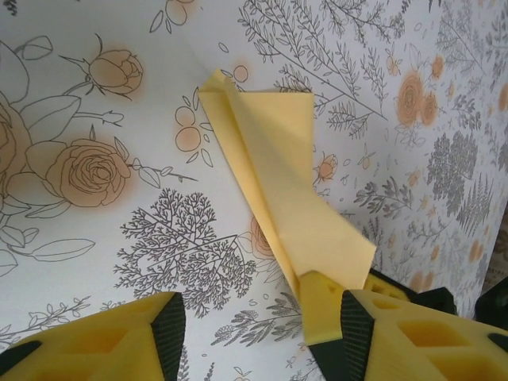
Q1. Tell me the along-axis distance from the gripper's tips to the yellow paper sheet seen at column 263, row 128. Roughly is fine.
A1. about 9 cm

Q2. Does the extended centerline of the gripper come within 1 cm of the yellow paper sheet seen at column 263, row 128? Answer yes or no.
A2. no

